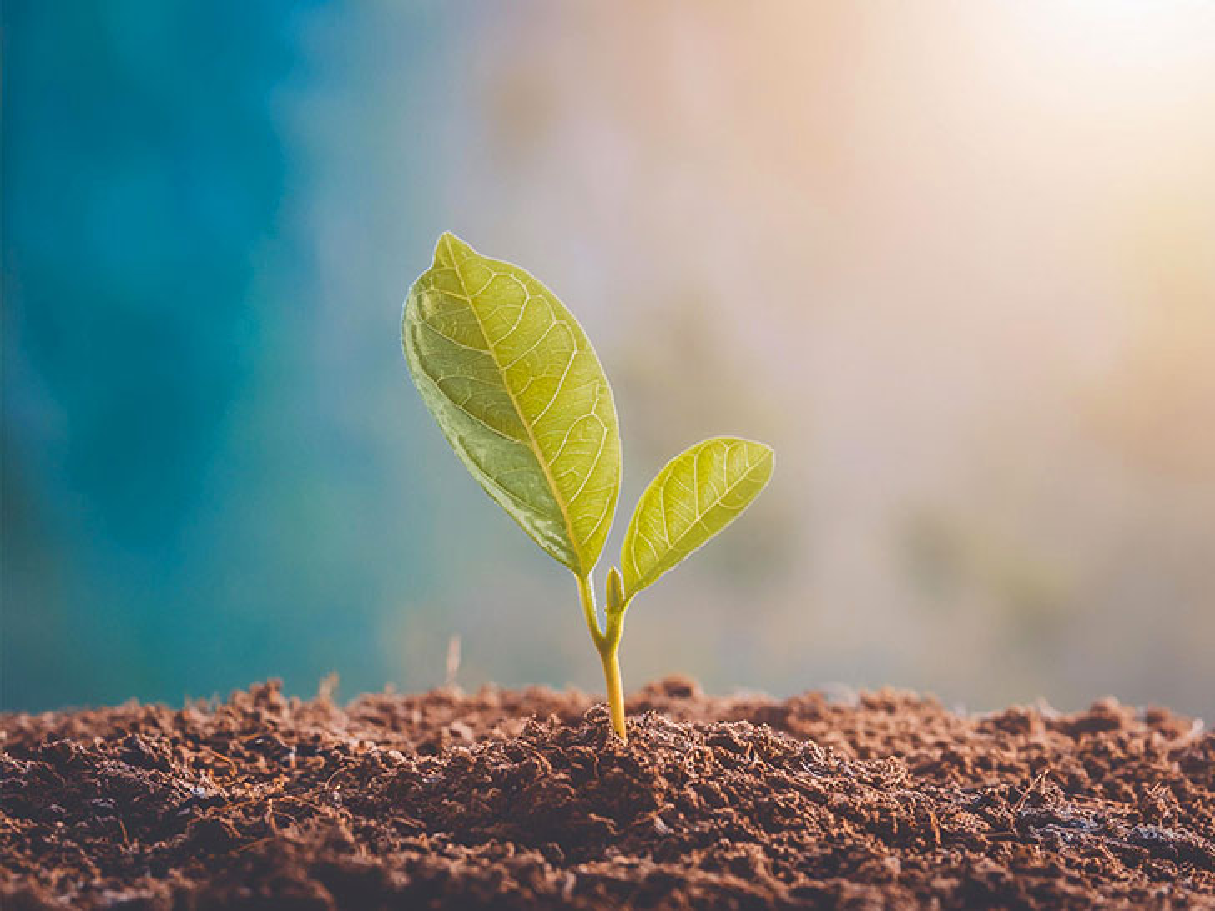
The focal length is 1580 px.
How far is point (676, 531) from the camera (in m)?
0.25
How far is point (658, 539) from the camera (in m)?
0.25
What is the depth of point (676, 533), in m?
0.25
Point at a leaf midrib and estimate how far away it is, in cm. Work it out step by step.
Location: (521, 414)
Edges: (448, 237), (584, 571)
Apparent size = √((584 - 448)² + (571 - 237)²) = 361 px
Physical size ≈ 5.8 cm
Distance = focal length × physical size / apparent size = 1580 × 5.8 / 361 = 25.4 cm
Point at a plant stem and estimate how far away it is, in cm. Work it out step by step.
Location: (606, 651)
Edges: (588, 573), (626, 741)
Apparent size = √((626 - 588)² + (741 - 573)²) = 172 px
Physical size ≈ 2.8 cm
Distance = focal length × physical size / apparent size = 1580 × 2.8 / 172 = 25.7 cm
